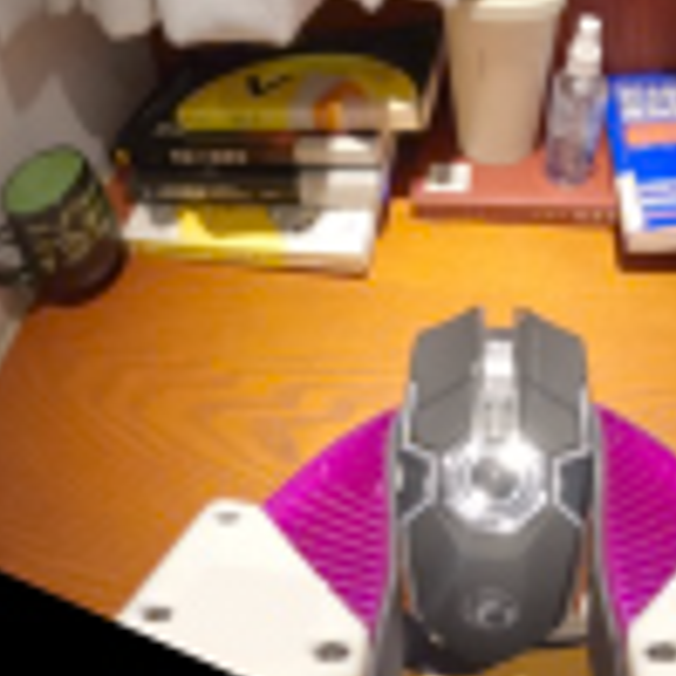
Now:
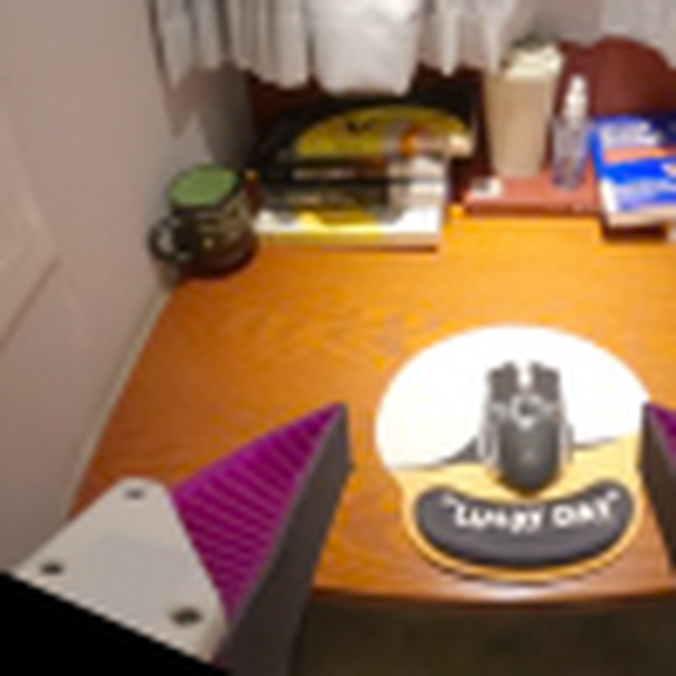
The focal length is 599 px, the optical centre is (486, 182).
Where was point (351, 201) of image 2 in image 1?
[246, 197]
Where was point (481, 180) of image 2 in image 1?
[440, 168]
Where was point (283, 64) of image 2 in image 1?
[106, 1]
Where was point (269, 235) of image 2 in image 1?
[141, 244]
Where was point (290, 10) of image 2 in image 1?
out of view
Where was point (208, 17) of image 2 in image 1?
out of view
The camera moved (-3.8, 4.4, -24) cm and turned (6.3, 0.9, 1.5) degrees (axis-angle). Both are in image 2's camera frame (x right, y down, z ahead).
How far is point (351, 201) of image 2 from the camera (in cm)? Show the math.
Same point in image 1: (246, 197)
Lens distortion: too large to triangulate
Depth by eye: about 67.3 cm
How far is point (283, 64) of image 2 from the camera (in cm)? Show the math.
Same point in image 1: (106, 1)
Lens distortion: too large to triangulate
Depth by eye: about 54.3 cm
